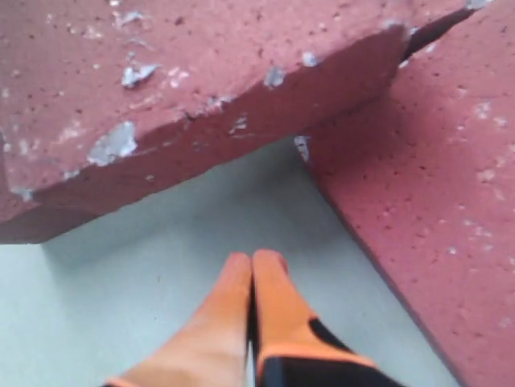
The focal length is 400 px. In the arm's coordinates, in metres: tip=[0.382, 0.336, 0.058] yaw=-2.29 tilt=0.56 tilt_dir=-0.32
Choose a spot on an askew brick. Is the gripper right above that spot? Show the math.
Askew brick: at (415, 168)
Going straight down, the gripper lands at: (286, 266)
Error right in the image ≈ 0.052 m
Error up in the image ≈ 0.039 m
Image right, in the arm's axes = (cos(yaw), sin(yaw)) = (cos(-2.29), sin(-2.29)) = (-0.659, -0.752)
Image up, in the arm's axes = (-sin(yaw), cos(yaw)) = (0.752, -0.659)
Move = error right × image right + error up × image up = 0.052 × (-0.659, -0.752) + 0.039 × (0.752, -0.659) = (-0.005, -0.065) m
Target = tip + move = (0.382, 0.336) + (-0.005, -0.065) = (0.377, 0.271) m
Length of the move = √((-0.005)² + (-0.065)²) = 0.065 m
Lined up (within 0.02 m)? 0.065 ≥ 0.02, so no
